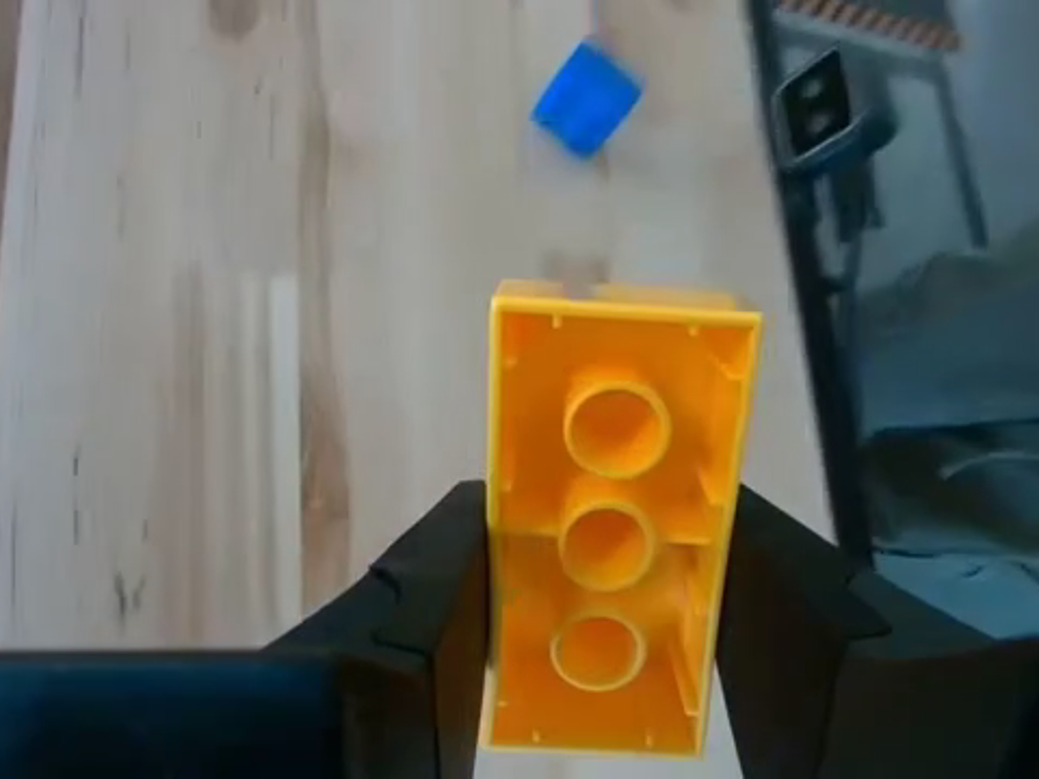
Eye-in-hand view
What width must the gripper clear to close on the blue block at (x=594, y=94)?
3.2 cm

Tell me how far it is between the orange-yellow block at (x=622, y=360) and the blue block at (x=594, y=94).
21.7 cm

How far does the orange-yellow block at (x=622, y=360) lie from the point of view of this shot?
9.1 cm

